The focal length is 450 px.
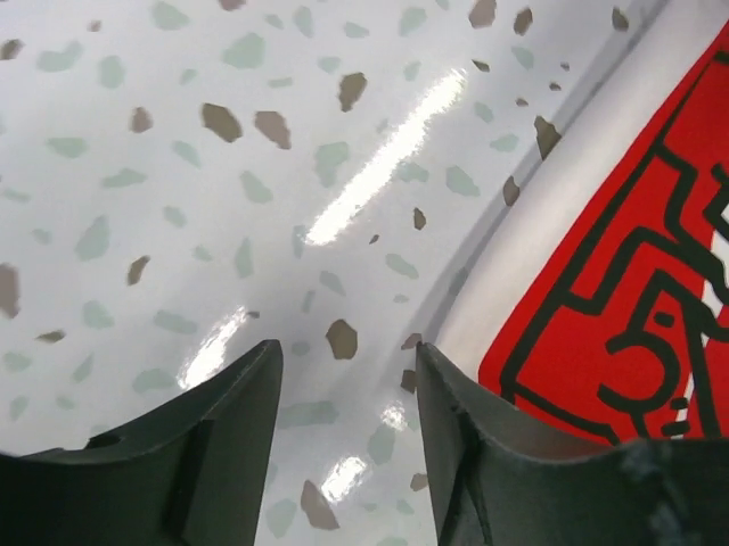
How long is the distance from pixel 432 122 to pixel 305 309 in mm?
107

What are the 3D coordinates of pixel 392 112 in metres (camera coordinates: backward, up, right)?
(-0.207, 0.077, 0.010)

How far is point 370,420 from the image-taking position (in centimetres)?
21.0

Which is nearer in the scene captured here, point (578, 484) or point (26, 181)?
point (578, 484)

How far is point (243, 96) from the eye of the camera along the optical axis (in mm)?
197

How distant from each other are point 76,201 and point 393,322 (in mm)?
149

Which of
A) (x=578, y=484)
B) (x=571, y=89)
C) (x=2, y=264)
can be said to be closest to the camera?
(x=578, y=484)

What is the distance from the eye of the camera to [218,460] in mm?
83

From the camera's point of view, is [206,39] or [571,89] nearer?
[206,39]

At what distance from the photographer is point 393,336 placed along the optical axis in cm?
21.0

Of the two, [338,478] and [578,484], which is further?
[338,478]

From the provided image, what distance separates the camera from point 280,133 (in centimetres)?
20.0

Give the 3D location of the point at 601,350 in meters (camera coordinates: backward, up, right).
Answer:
(-0.202, -0.034, 0.106)

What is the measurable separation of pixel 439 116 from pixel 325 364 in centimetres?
12.9

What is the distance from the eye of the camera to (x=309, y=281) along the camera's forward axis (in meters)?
0.204

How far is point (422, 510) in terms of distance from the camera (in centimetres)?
21.4

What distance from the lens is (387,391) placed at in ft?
0.690

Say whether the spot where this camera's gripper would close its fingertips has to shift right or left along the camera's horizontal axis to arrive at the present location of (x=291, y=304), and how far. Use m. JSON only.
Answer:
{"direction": "left", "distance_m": 0.029}

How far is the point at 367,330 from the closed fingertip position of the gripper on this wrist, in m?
0.060

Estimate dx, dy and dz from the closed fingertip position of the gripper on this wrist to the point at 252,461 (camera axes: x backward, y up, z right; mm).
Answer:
(41, -21, -21)

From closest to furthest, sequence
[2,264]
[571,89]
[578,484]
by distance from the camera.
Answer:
1. [578,484]
2. [2,264]
3. [571,89]

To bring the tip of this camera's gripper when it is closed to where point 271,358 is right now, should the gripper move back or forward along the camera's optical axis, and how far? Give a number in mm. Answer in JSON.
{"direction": "back", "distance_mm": 20}

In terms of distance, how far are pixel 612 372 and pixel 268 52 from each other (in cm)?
21.4

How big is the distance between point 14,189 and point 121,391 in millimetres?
97

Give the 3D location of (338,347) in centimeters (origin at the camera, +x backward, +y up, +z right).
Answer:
(-20.7, -3.3, -1.5)

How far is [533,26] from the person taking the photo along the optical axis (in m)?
0.216
